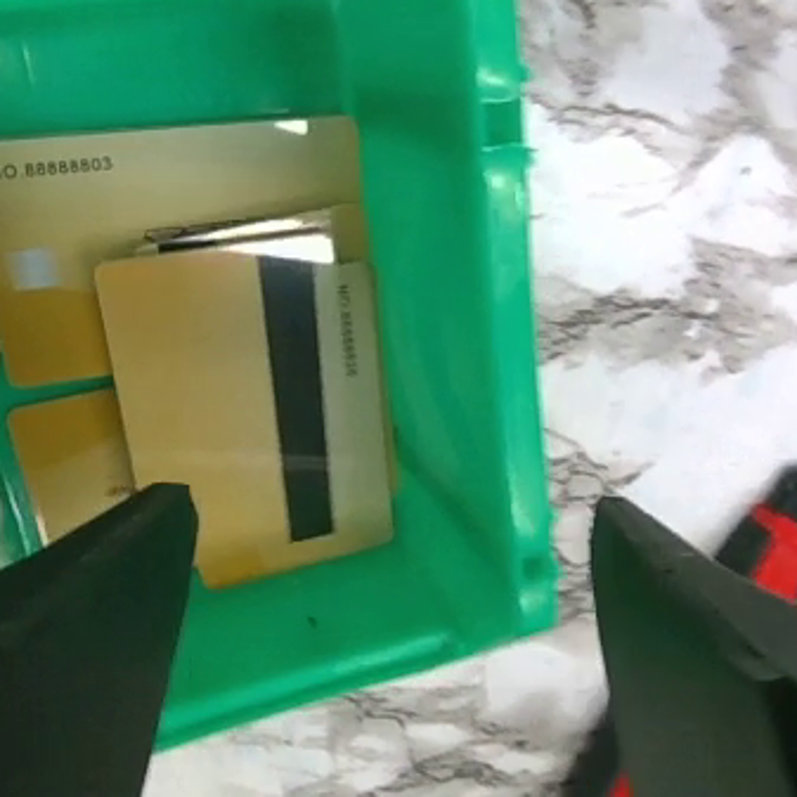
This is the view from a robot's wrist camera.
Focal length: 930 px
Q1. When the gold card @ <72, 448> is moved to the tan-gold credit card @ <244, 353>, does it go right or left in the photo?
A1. Right.

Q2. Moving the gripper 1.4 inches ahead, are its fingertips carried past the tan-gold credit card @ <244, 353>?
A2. No.

